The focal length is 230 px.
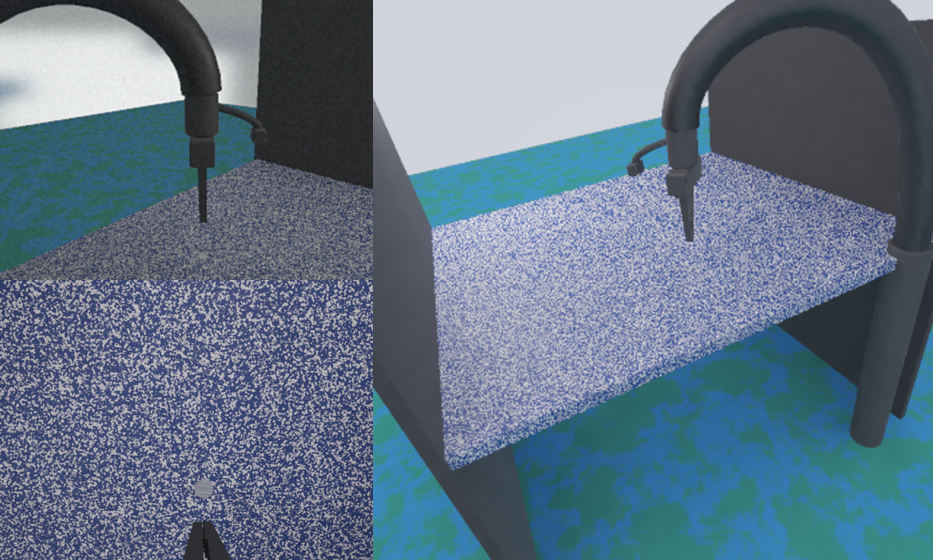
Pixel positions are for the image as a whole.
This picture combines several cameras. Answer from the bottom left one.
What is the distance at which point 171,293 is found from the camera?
0.710 feet

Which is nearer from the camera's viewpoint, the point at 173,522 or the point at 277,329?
the point at 277,329

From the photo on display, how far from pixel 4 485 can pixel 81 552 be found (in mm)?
104

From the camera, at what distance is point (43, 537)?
24.1cm

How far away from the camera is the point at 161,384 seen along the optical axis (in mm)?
226

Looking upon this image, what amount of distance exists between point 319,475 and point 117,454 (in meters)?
0.211

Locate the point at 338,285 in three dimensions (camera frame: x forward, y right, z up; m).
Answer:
(0.220, 0.145, 0.128)

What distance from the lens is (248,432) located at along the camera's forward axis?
235 millimetres

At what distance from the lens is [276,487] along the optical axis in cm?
24.2

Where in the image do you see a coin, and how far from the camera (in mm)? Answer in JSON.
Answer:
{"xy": [203, 488], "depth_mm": 238}

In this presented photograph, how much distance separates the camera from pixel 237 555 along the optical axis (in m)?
0.250

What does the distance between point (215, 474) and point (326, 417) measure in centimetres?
12.7

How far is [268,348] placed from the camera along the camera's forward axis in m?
0.225

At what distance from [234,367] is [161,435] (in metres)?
0.098

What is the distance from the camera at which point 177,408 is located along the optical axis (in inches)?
9.04

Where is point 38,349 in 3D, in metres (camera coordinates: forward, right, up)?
(0.219, -0.140, 0.067)

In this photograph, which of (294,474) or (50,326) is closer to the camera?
(50,326)
